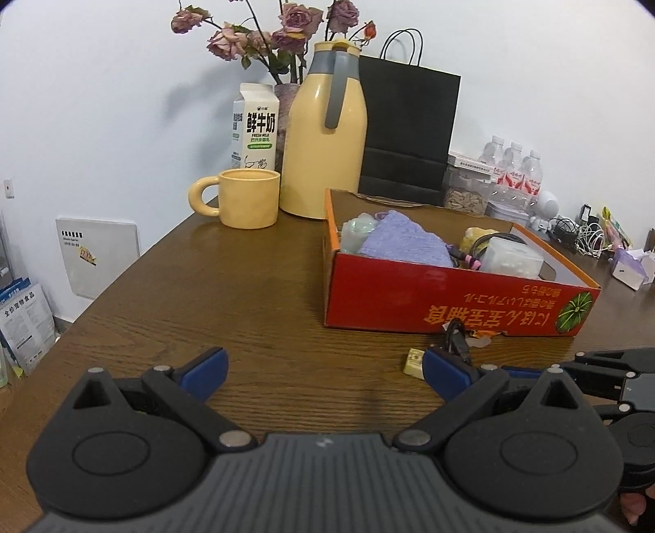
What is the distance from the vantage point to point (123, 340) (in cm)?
21.2

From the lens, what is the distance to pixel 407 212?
445mm

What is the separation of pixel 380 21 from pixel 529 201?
0.592 metres

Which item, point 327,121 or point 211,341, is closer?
point 211,341

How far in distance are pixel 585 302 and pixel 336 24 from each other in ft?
1.907

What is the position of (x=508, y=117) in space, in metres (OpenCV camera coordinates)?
(0.479, -0.411, 0.618)

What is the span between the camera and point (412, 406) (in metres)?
0.198

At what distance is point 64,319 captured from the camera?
1.026 m

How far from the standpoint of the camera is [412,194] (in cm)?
62.4

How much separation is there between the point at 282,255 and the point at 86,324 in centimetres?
24.6

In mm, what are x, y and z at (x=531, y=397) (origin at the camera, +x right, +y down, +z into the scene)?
(60, 36, 69)

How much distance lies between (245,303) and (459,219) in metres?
0.352

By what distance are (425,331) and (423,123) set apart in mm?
479

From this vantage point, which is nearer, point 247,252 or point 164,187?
point 247,252

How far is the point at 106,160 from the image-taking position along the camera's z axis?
712 millimetres

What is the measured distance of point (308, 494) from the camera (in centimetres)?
4.3

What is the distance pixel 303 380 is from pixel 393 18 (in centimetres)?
77.8

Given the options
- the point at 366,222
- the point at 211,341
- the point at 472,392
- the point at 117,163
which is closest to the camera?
the point at 472,392

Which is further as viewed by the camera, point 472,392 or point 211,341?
point 211,341

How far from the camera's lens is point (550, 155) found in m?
0.647

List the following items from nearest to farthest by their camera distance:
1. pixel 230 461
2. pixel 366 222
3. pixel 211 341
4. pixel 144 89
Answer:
pixel 230 461
pixel 211 341
pixel 366 222
pixel 144 89

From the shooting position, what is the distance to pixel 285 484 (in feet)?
0.149

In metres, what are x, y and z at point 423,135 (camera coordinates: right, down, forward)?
(0.205, -0.288, 0.568)
